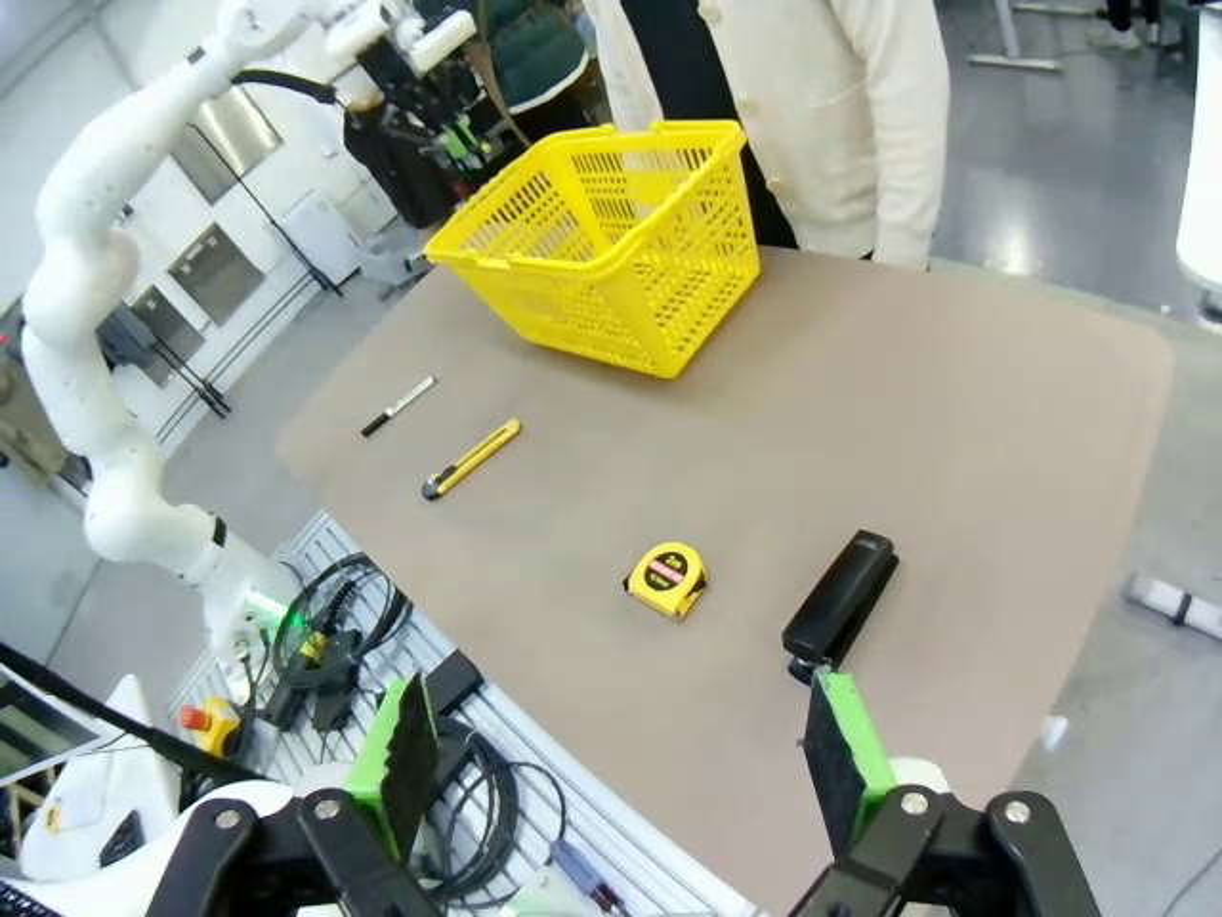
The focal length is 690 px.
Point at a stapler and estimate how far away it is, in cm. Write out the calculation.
Location: (841, 598)
Opposite edges: (793, 675), (884, 538)
Span in pixels = √((884 − 793)² + (675 − 538)²) = 164 px
True span ≈ 12.0 cm
Depth = focal length × true span / span in pixels = 690 × 12.0 / 164 = 50.5 cm
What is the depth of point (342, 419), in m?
1.06
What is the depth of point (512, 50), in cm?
182.6
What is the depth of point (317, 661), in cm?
93.5
